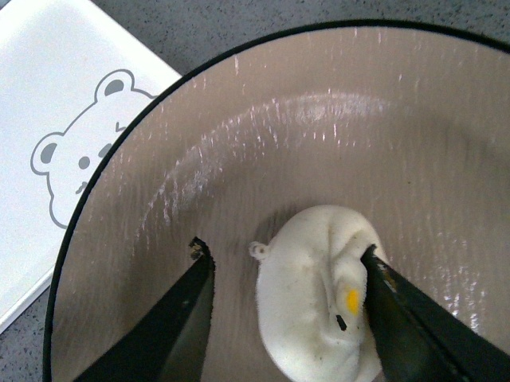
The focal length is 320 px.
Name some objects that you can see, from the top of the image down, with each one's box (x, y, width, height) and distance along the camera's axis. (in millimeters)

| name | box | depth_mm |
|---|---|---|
| white bear tray | [0, 0, 179, 333] | 267 |
| brown bowl | [45, 21, 465, 361] | 130 |
| white dough | [249, 205, 137, 177] | 93 |

